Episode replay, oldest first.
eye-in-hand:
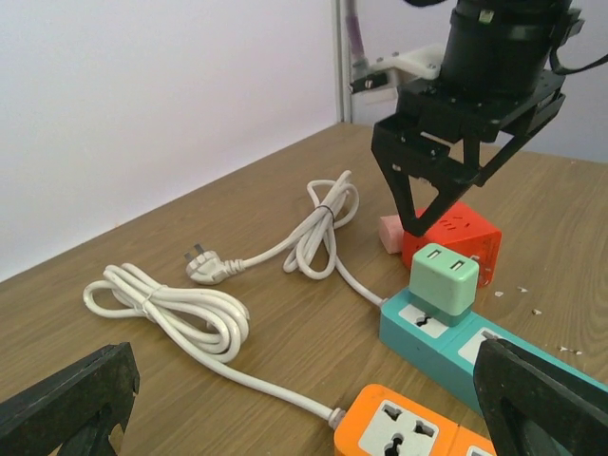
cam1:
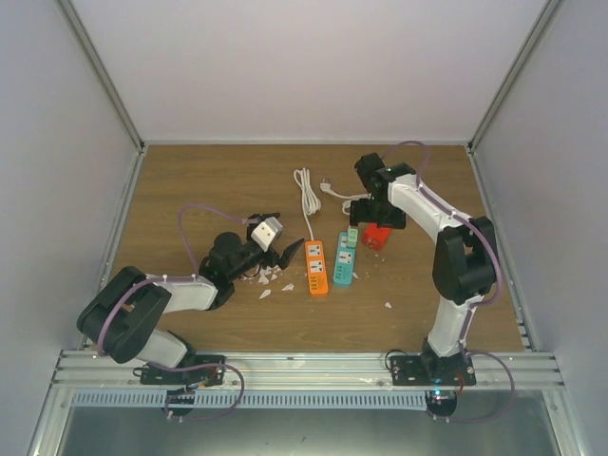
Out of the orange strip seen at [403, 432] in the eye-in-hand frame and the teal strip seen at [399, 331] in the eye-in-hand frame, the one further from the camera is the teal strip.
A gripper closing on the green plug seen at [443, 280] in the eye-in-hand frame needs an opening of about 4.6 centimeters.
